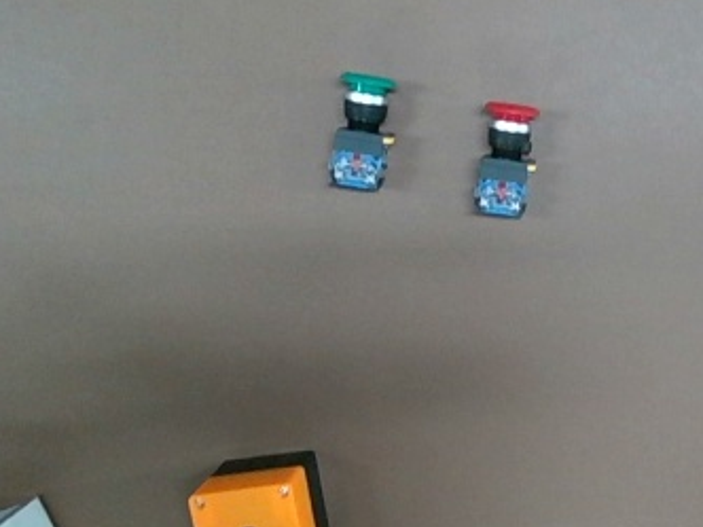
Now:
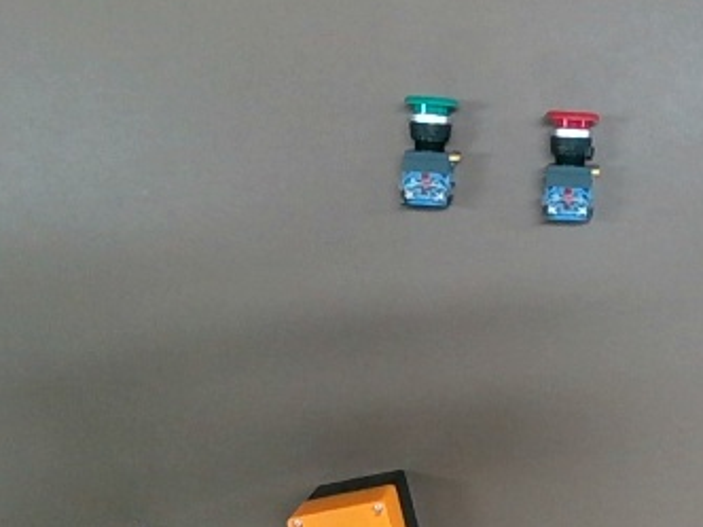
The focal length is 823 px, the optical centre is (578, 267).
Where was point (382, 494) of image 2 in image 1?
[289, 476]
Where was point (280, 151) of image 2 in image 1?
[205, 115]
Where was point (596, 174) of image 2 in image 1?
[531, 170]
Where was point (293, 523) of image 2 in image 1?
[195, 501]
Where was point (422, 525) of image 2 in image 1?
[329, 507]
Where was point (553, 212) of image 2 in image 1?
[485, 205]
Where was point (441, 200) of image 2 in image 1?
[371, 182]
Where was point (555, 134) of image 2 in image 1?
[494, 126]
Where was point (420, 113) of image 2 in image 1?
[355, 91]
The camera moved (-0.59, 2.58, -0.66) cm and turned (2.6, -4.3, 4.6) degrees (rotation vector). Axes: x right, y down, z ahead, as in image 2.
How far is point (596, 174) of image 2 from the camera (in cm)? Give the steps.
In image 1: (531, 170)
Lens distortion: small
Corrected for the turn = (531, 170) rotated by (-2.6, 4.3, -4.6) degrees = (587, 209)
Shift in y = 209 - 174 = 35 px
Pixels from centre = 209 - 267 = -58 px
Depth = (focal length * move down - pixels from centre * move ahead) / shift = (823 * 2.58 - (-58) * (-0.66)) / 35 = (2123.34 - 38.28) / 35 = 2085.06 / 35 = 59.6 cm
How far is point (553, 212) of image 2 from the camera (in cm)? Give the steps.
In image 1: (485, 205)
Lens distortion: small
Corrected for the turn = (485, 205) rotated by (-2.6, 4.3, -4.6) degrees = (544, 248)
Shift in y = 248 - 212 = 36 px
Pixels from centre = 248 - 267 = -19 px
Depth = (focal length * move down - pixels from centre * move ahead) / shift = (823 * 2.58 - (-19) * (-0.66)) / 36 = (2123.34 - 12.54) / 36 = 2110.8 / 36 = 58.6 cm
